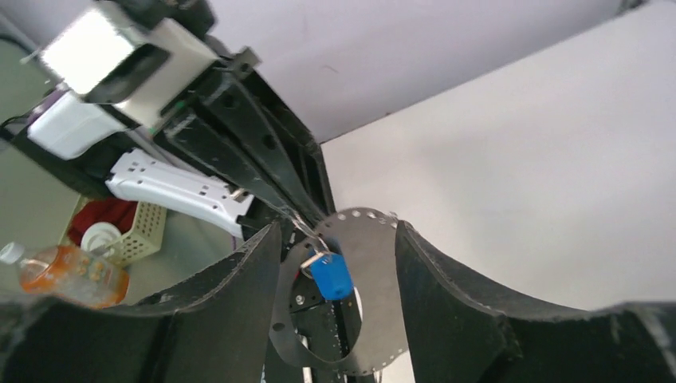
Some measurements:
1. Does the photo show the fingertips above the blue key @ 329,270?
Yes
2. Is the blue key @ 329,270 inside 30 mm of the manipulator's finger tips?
No
